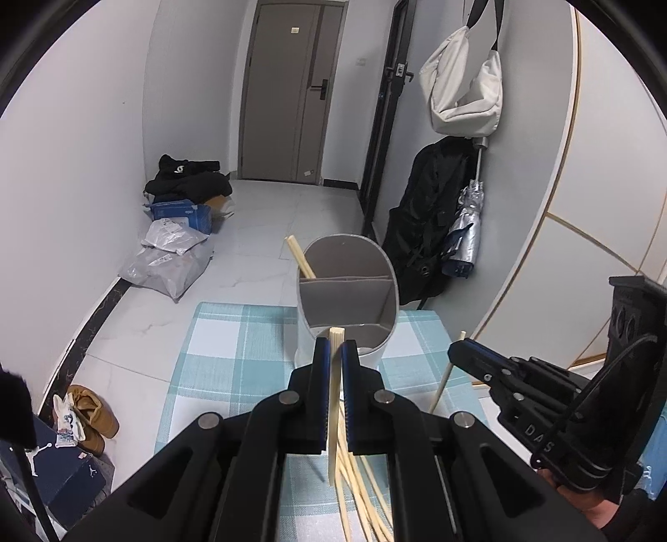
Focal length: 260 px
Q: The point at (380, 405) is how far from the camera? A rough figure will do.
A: About 8 centimetres
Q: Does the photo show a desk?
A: Yes
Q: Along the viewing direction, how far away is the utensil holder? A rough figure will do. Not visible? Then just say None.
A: About 30 centimetres
